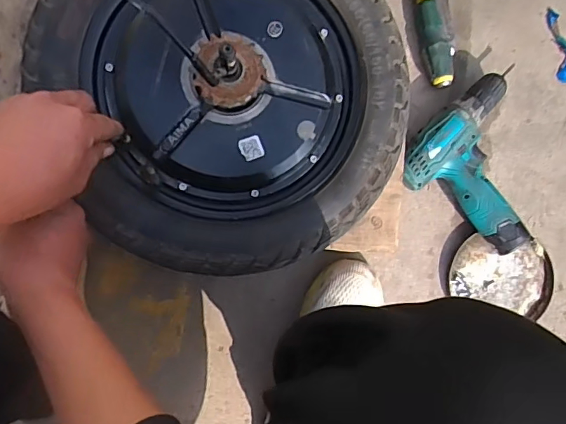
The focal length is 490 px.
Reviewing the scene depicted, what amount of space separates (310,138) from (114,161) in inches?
7.32

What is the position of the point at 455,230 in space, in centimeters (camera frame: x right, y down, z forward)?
(23.0, 2.5, 63.8)

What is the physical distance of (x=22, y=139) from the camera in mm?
364

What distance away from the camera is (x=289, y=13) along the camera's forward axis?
0.498m

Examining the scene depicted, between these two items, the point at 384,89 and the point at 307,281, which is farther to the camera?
the point at 307,281

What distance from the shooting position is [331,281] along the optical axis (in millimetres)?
590

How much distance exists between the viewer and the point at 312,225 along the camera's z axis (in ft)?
1.601

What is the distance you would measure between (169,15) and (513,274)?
20.36 inches

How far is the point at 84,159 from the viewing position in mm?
400

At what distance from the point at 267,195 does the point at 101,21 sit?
0.734ft

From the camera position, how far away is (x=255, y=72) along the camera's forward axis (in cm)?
44.9

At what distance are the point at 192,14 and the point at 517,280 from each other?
510 millimetres

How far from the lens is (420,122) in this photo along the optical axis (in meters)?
0.631

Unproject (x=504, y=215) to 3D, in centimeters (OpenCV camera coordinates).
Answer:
(27.1, 0.4, 58.4)

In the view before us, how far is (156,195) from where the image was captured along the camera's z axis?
484mm

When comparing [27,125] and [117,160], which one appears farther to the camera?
[117,160]

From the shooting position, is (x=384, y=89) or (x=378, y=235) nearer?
(x=384, y=89)

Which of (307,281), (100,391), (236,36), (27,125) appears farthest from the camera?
(307,281)

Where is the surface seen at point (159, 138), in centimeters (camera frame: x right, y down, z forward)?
(-11.4, -6.8, 47.5)

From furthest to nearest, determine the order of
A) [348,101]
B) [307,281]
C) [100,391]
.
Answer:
[307,281], [348,101], [100,391]

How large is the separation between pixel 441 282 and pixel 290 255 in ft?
0.853

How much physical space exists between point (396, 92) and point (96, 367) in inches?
14.22

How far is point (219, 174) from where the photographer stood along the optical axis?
0.480 meters
